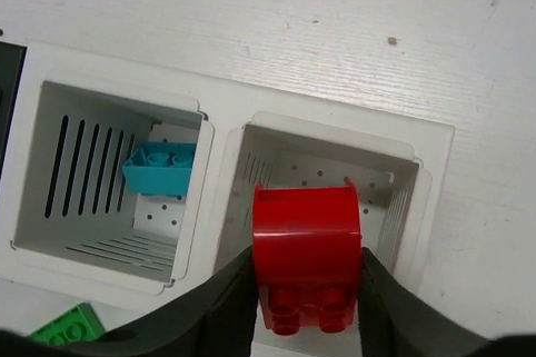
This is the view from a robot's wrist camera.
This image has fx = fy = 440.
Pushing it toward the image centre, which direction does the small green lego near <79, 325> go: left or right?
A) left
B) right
B
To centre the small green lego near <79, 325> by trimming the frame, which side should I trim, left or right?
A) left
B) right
B
